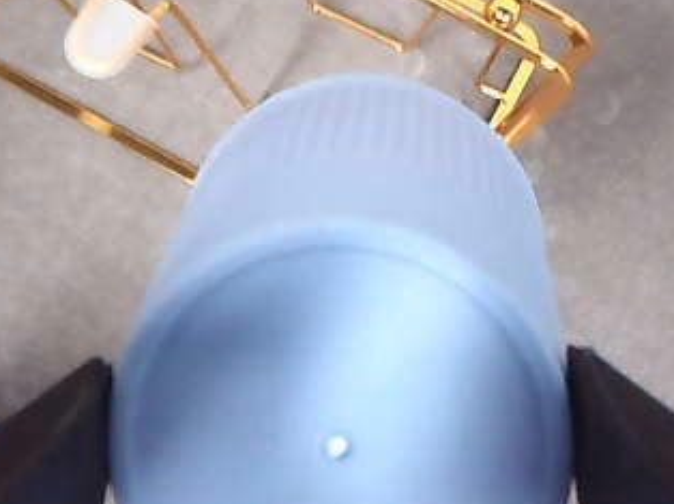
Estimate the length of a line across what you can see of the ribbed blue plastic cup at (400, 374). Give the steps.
True span ≈ 5.3 cm
Opposite edges: (119, 374), (561, 374)
Span in pixels = 561 - 119 = 442 px
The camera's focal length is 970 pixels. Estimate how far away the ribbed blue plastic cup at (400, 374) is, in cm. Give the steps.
Depth = focal length * true span / span in pixels = 970 * 5.3 / 442 = 11.6 cm
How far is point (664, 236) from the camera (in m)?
0.404
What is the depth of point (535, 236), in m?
0.147
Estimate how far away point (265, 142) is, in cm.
14.6
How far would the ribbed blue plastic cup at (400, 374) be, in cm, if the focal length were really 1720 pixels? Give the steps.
Depth = focal length * true span / span in pixels = 1720 * 5.3 / 442 = 20.6 cm
